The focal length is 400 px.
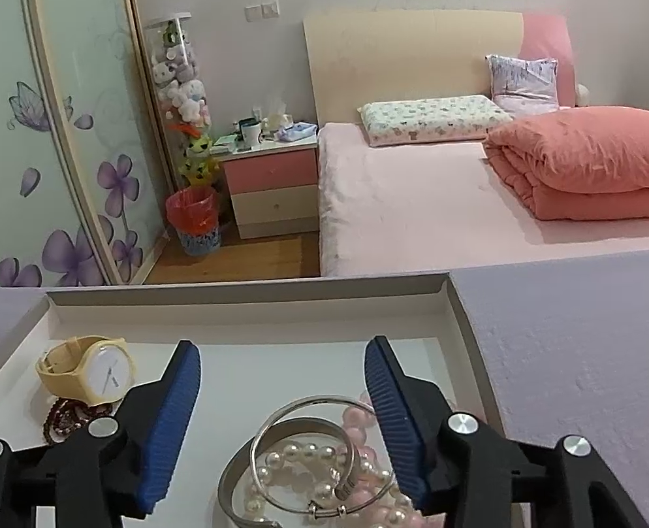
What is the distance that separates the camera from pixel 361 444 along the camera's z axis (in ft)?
0.569

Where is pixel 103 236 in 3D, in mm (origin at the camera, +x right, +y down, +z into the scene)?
(-886, -104, 1449)

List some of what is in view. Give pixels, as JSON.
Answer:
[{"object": "shiny silver metal bangles", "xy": [284, 449]}]

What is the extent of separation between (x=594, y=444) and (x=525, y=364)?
0.072 metres

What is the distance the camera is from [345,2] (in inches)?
67.83

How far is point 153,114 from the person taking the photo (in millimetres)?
1939

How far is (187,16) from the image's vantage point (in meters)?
1.634

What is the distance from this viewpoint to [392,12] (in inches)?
67.01

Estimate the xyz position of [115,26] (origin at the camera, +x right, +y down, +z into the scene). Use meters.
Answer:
(-0.998, -1.164, 1.528)

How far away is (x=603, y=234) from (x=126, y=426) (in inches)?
44.94

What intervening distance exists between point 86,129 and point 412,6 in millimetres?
1662

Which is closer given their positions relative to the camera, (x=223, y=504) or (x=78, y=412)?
(x=223, y=504)

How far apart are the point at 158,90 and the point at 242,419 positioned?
6.485 ft

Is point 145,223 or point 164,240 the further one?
point 164,240

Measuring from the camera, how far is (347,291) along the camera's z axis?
0.272m

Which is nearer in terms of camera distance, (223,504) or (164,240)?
(223,504)

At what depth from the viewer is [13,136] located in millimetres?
965

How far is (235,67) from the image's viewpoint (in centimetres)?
189.1
